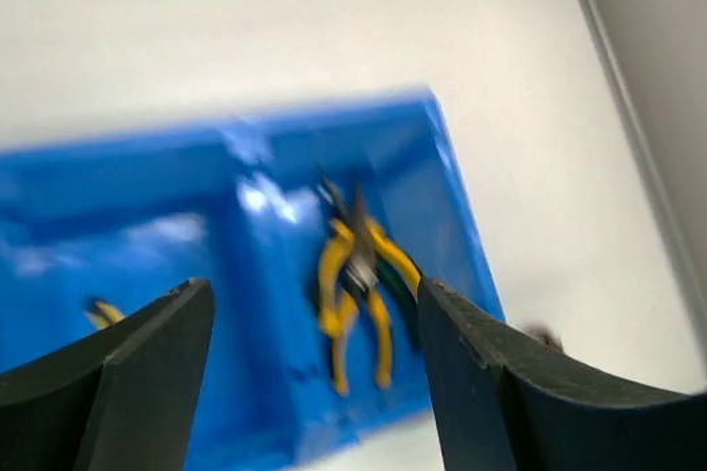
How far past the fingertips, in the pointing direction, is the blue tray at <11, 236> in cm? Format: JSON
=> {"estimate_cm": 13.7}
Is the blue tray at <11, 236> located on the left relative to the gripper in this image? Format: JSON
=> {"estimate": true}
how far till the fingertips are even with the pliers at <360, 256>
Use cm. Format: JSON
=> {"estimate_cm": 16.4}
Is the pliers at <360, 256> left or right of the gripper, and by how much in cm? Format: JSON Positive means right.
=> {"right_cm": 2.8}
